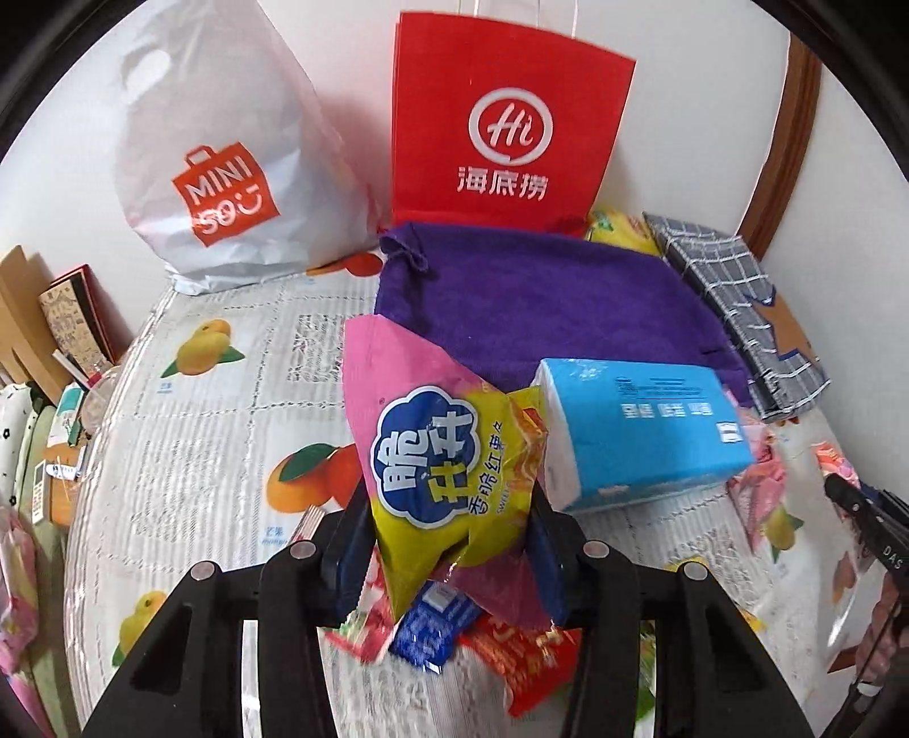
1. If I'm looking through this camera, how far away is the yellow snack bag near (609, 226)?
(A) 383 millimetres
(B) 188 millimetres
A
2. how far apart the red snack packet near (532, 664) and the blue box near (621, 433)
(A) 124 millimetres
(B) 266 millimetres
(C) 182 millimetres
A
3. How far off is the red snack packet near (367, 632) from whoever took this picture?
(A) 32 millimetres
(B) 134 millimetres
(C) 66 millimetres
B
